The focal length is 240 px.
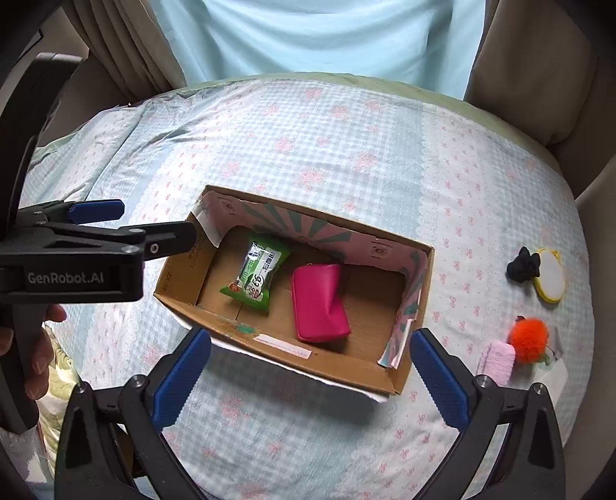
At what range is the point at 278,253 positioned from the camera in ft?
1.085

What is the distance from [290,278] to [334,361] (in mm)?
143

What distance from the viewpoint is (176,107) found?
1.943ft

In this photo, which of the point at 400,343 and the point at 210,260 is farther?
the point at 210,260

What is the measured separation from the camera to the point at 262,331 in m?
0.295

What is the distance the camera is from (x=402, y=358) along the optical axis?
22.0cm

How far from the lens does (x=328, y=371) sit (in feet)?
0.722

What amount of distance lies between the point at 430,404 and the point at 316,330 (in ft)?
0.682

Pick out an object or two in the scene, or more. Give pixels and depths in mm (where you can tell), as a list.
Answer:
- black scrunchie (522, 265)
- orange pompom (529, 339)
- light blue curtain (308, 34)
- open cardboard box (180, 284): 302 mm
- pink pouch (317, 303): 290 mm

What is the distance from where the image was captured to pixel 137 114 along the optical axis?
606 mm

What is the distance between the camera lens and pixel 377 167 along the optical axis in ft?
1.310

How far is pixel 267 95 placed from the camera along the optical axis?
1.717 ft

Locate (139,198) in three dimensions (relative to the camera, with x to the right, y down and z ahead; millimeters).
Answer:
(-419, -163, 463)

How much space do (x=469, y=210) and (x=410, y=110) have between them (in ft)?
0.968

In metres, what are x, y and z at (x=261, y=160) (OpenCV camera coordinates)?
(-0.093, -0.209, 0.439)

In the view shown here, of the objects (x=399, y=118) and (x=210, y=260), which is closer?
(x=210, y=260)

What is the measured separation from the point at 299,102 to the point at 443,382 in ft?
2.051

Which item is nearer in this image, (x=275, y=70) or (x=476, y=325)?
(x=476, y=325)
